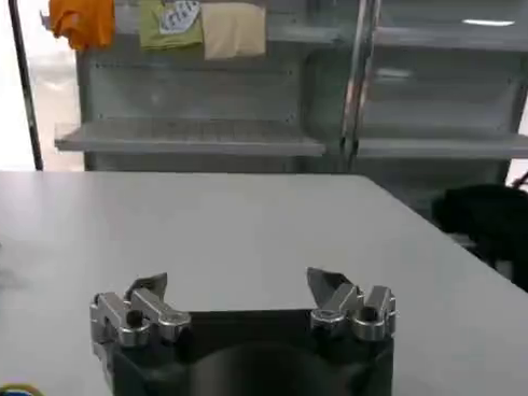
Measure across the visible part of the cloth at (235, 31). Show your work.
Physical size ~ 18.6 cm
Edges: (204, 31), (265, 31)
Size in the image = 265 - 204 = 61 px
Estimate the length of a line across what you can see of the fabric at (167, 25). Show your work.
Physical size ~ 18.6 cm
Edges: (138, 25), (200, 25)
Size in the image = 200 - 138 = 62 px
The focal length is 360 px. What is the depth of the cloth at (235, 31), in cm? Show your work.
Distance = focal length * physical size / size in the image = 360 * 18.6 / 61 = 109.8 cm
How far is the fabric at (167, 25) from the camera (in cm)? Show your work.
Distance = focal length * physical size / size in the image = 360 * 18.6 / 62 = 108.0 cm
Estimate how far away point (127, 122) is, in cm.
143.9
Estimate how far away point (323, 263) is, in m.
0.393
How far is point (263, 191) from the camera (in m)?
0.604
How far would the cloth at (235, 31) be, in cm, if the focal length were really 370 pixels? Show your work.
Distance = focal length * physical size / size in the image = 370 * 18.6 / 61 = 112.8 cm
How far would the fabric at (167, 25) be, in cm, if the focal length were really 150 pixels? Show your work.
Distance = focal length * physical size / size in the image = 150 * 18.6 / 62 = 45.0 cm
